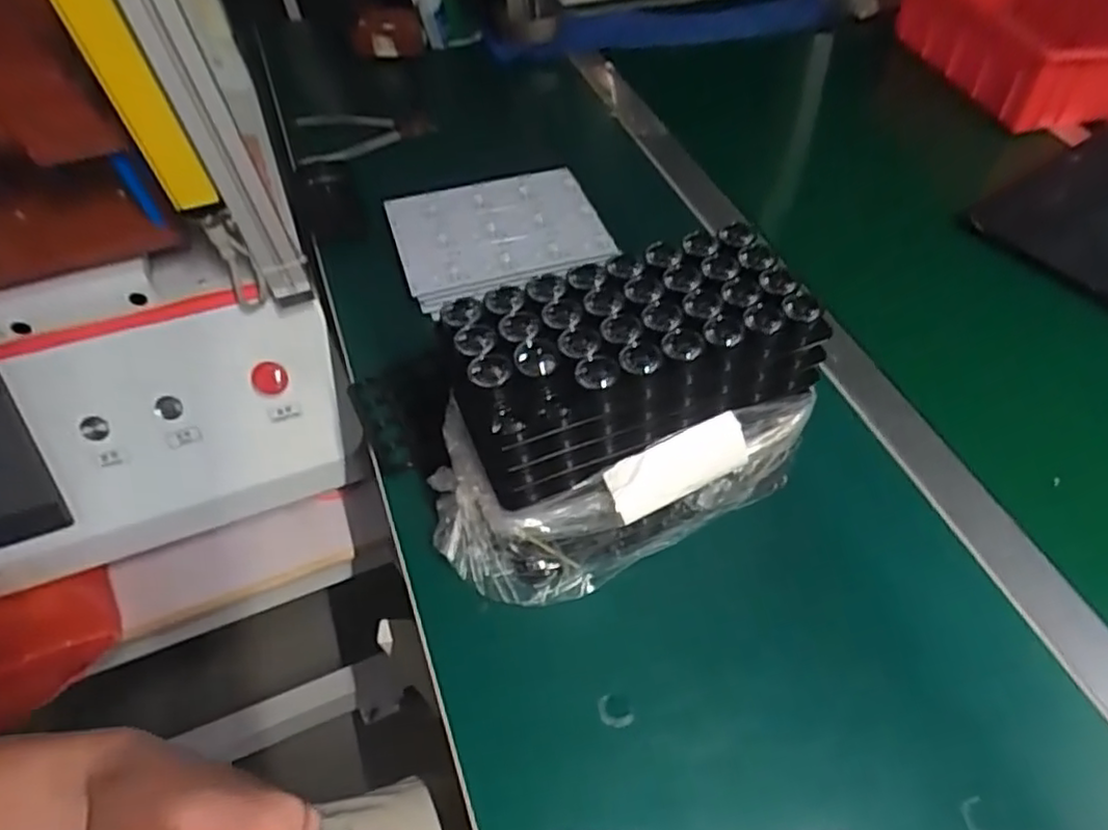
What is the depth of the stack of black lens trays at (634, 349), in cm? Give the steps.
Opposite edges: (468, 428), (804, 285)
Actual size ≈ 20.2 cm
Size in pixels = √((804 - 468)² + (428 - 285)²) = 365 px
Focal length ≈ 680 px
Depth = focal length · actual size / size in pixels = 680 · 20.2 / 365 = 37.6 cm
